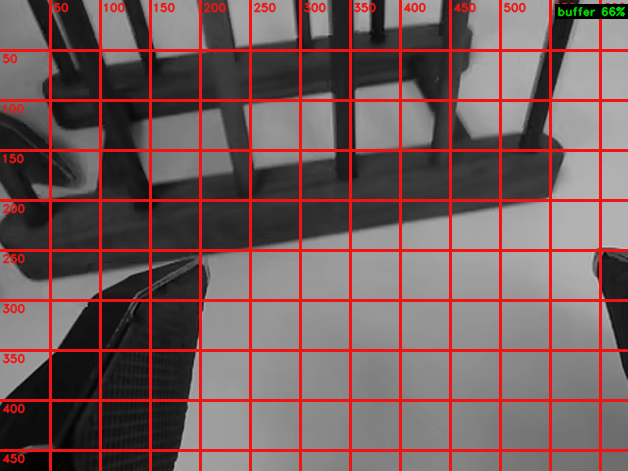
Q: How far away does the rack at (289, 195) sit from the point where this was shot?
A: 0.204 m.
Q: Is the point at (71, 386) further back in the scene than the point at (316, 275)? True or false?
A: False.
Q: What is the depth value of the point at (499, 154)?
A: 0.207 m.
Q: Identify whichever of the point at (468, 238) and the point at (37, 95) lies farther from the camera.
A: The point at (37, 95).
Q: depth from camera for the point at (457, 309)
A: 0.184 m.
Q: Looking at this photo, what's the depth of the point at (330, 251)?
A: 0.210 m.
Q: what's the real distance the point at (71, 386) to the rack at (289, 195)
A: 0.146 m.
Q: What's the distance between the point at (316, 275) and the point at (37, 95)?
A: 0.196 m.
